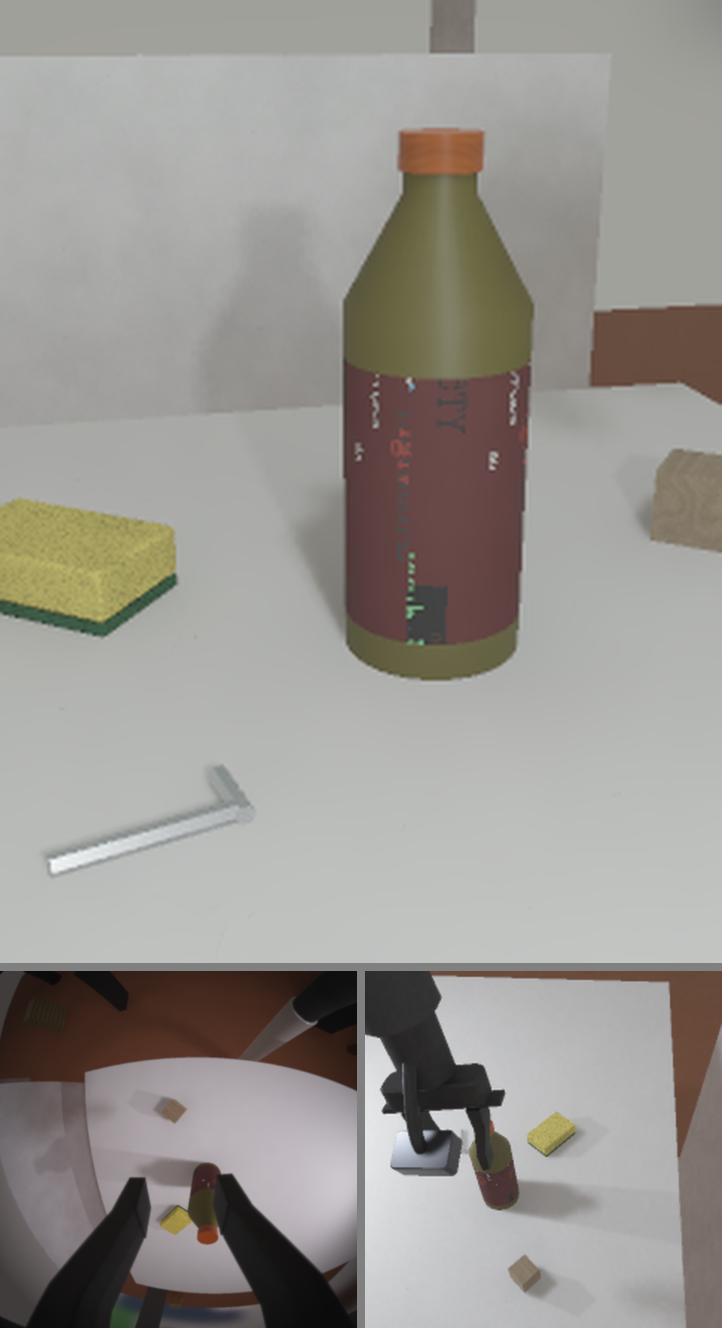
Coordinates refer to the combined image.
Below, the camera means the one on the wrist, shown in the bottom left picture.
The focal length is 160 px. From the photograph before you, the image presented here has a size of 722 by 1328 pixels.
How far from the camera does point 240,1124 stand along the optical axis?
0.327 m

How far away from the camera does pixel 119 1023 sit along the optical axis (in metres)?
1.056

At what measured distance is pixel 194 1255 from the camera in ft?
1.574

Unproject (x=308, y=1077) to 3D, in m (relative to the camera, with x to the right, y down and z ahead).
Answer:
(0.313, -0.175, 0.260)

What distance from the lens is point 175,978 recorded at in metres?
0.836

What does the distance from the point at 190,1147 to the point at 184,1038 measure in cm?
112.7

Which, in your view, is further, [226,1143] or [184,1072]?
[226,1143]

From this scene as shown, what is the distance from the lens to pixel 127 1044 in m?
1.119

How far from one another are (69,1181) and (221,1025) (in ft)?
4.755

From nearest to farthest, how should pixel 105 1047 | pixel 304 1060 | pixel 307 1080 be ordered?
pixel 307 1080 < pixel 304 1060 < pixel 105 1047

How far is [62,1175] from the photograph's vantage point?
0.470 metres

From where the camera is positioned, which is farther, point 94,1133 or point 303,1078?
point 94,1133

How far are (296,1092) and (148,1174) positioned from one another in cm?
42.7

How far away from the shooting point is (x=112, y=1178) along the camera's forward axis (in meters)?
0.424

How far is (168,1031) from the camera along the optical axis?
104.3cm

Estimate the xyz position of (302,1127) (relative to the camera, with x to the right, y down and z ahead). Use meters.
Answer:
(0.304, -0.054, 0.300)

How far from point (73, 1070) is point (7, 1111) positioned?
1.418 meters
